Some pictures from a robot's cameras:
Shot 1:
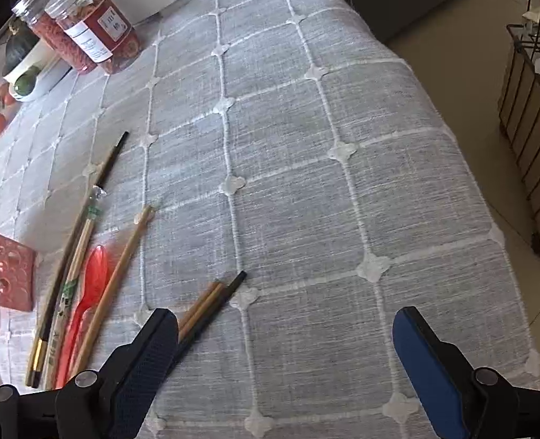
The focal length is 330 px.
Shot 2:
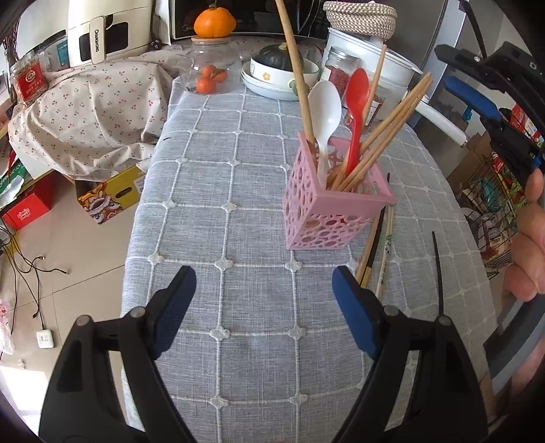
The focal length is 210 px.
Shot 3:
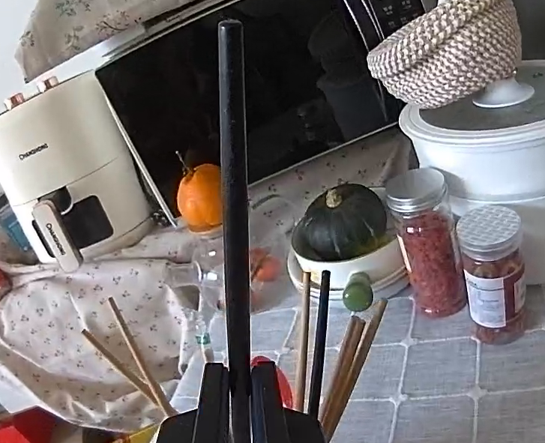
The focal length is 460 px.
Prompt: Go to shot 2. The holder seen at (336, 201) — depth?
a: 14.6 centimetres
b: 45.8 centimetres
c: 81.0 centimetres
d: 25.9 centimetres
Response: a

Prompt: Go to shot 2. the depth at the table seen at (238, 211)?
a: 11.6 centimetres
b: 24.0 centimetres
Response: b

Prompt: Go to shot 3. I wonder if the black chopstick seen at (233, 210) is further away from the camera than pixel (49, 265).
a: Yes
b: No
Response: b

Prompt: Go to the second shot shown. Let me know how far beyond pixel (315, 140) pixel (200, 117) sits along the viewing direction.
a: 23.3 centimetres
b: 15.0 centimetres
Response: b

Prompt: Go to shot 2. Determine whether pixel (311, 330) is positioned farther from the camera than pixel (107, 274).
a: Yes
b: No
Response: b

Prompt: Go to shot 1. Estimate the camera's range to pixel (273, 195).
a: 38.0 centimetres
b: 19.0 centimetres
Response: b

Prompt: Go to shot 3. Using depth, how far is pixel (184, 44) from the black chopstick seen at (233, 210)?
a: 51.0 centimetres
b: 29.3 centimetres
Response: a

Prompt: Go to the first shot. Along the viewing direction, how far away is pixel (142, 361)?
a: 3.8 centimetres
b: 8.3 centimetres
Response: b

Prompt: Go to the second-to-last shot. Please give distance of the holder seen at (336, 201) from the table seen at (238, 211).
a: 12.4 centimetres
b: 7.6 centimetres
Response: a

